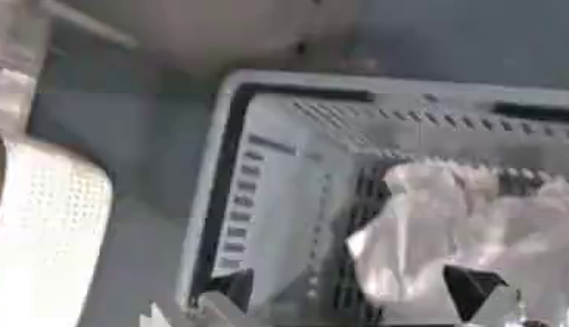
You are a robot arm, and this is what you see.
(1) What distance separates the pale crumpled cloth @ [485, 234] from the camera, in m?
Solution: About 0.53 metres
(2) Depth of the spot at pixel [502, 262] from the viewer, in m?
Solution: About 0.52 metres
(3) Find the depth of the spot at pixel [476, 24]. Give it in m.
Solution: About 0.60 metres
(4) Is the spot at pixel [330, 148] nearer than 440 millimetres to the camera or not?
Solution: No
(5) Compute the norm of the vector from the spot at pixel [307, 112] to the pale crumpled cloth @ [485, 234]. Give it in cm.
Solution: About 23 centimetres
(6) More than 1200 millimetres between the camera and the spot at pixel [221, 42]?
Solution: No
